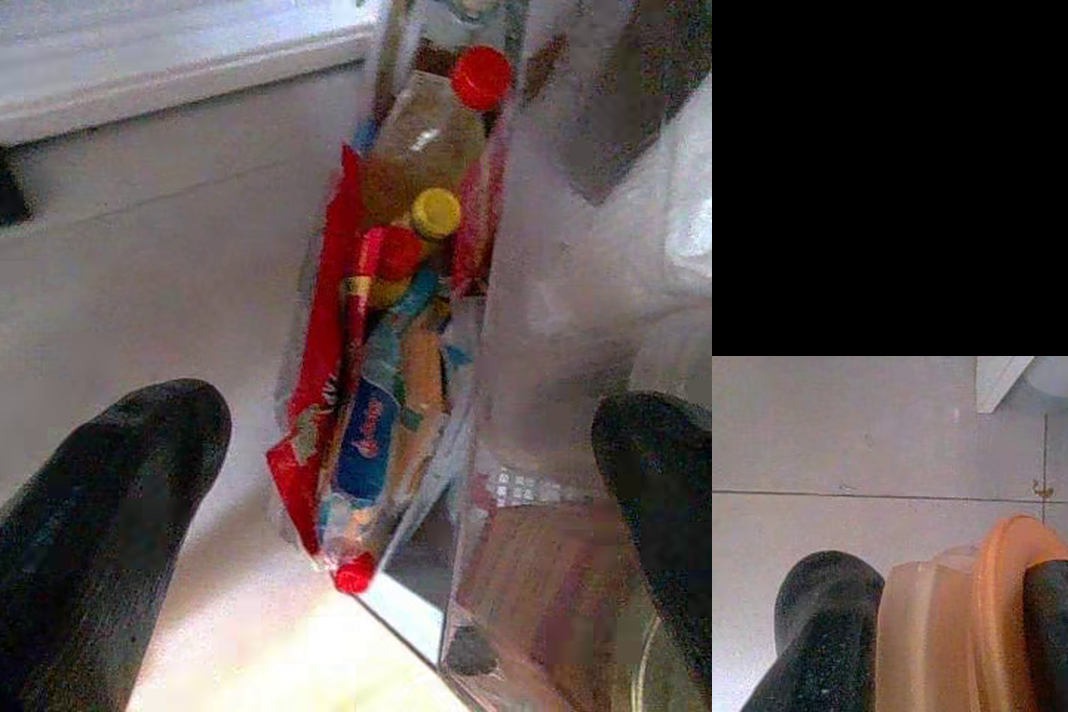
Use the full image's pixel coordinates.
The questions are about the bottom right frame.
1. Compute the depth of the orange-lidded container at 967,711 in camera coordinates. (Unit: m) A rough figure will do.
0.07 meters, roughly.
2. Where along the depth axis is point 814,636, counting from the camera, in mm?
Roughly 77 millimeters from the viewpoint.
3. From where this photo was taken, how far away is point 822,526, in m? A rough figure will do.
About 0.65 meters from the camera.
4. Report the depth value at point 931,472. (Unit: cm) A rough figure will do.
66 centimeters, roughly.
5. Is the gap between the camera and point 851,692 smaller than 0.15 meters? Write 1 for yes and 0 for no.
1
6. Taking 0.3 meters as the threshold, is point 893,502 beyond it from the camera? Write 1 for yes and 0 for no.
1
